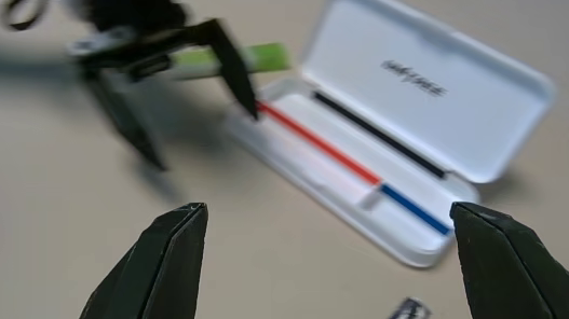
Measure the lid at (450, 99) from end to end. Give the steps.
Actual span ~ 18.7 cm
Edge pixels: (316, 31), (525, 138)
Apparent span = sqrt((525 - 316)**2 + (138 - 31)**2) = 235 px
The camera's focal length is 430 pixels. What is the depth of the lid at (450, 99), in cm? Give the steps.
Distance = focal length * actual span / apparent span = 430 * 18.7 / 235 = 34.2 cm
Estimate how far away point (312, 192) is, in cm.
30.8
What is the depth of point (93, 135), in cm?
31.3
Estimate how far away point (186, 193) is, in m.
0.290
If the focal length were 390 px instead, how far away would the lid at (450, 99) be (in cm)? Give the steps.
Distance = focal length * actual span / apparent span = 390 * 18.7 / 235 = 31.0 cm
